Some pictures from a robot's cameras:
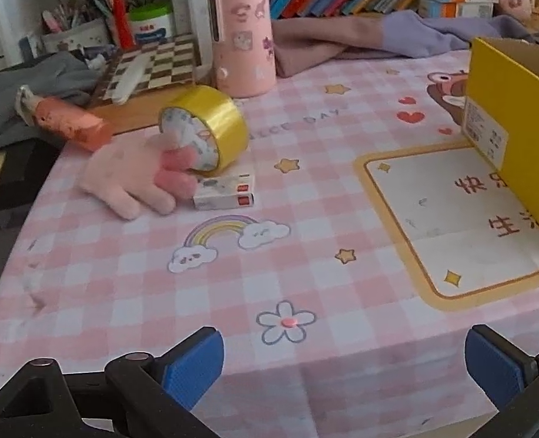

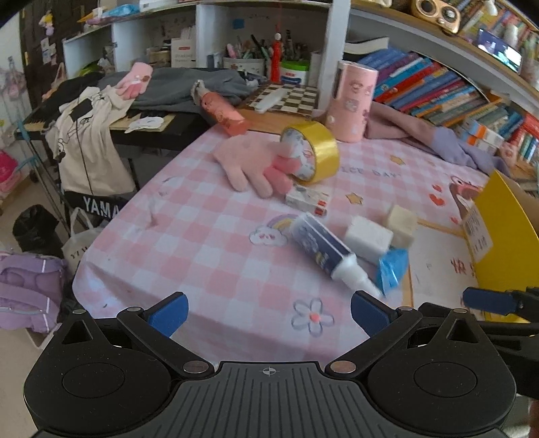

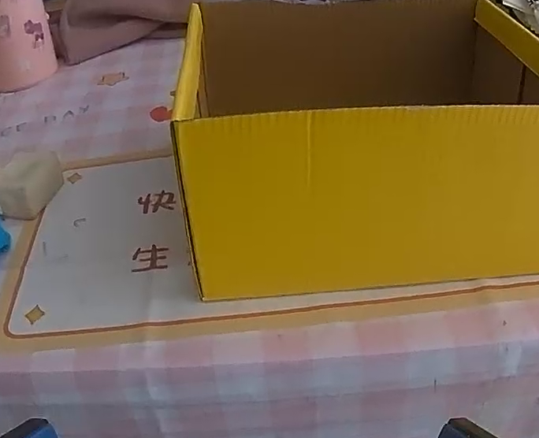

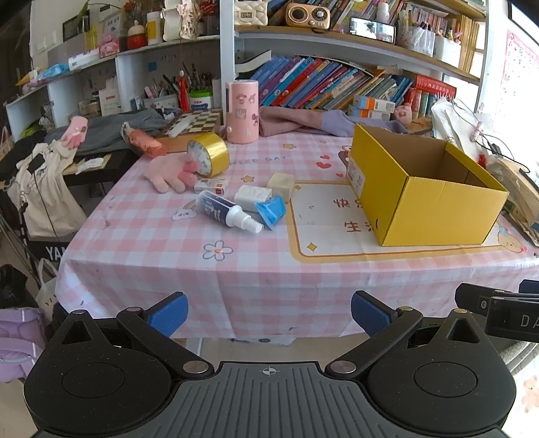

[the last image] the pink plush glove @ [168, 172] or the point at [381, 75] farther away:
point at [381, 75]
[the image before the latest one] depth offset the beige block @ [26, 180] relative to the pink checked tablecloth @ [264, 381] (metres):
0.10
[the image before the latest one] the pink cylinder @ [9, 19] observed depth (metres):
0.58
